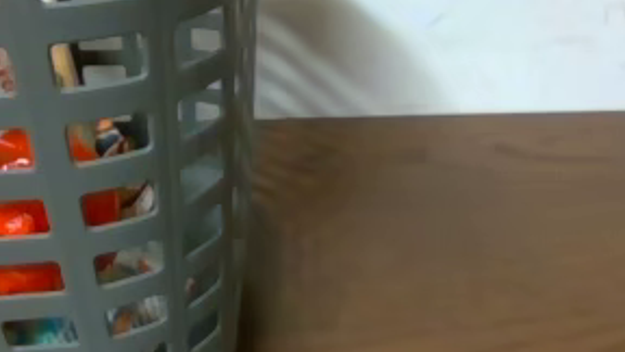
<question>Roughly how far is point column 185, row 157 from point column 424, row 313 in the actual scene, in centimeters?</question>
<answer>They're about 21.4 centimeters apart.</answer>
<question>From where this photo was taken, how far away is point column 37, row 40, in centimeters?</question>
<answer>Close to 17.5 centimeters.</answer>
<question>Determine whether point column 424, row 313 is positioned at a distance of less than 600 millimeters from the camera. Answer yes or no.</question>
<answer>yes</answer>
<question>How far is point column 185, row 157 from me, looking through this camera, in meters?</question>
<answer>Somewhere near 0.215 meters.</answer>
